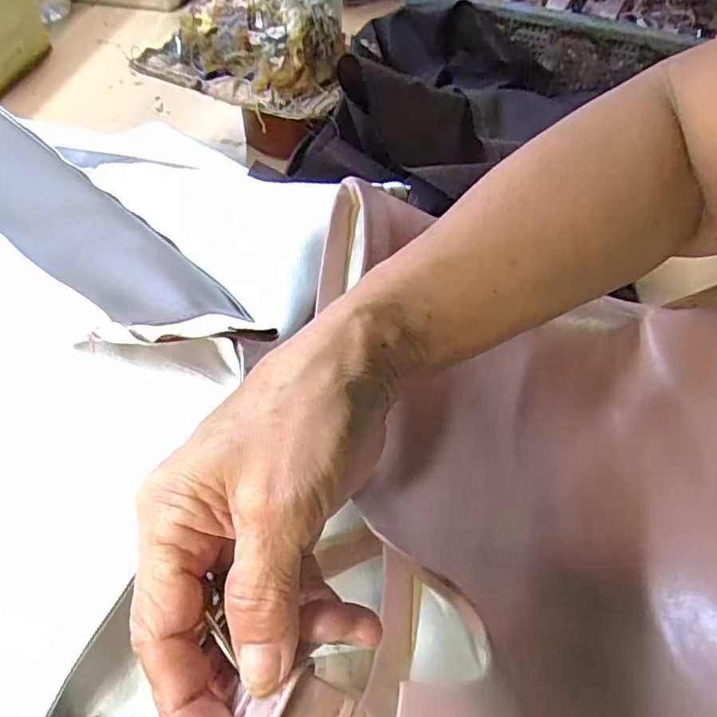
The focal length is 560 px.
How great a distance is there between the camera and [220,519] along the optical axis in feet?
0.505

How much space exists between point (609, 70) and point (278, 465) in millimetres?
515

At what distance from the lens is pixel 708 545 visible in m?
0.262

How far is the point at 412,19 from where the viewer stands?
1.692 ft

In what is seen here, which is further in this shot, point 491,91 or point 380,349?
point 491,91

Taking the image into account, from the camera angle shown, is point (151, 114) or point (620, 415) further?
point (151, 114)

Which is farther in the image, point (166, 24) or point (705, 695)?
point (166, 24)

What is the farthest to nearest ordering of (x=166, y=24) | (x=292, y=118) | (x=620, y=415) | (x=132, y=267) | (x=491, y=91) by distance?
(x=166, y=24) > (x=491, y=91) > (x=292, y=118) > (x=620, y=415) > (x=132, y=267)

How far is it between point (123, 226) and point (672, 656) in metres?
0.312

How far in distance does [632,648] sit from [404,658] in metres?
0.096

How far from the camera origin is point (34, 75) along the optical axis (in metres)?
0.559

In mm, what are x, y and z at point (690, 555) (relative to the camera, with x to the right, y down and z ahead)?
(150, 90, 262)

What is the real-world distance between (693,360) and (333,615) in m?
0.253

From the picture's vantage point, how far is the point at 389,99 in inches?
15.65

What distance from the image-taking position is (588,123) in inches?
9.40

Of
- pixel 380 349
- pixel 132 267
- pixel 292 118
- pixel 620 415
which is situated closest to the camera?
pixel 380 349

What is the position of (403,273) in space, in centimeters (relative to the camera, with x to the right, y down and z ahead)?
(1.5, -2.8, 19.1)

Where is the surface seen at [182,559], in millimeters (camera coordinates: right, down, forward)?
(-48, 55, 149)

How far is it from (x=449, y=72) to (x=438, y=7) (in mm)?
65

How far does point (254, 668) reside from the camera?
148 millimetres

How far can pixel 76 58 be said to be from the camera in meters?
0.591

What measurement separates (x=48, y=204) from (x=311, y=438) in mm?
199

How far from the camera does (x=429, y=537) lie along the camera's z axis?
25.3 cm
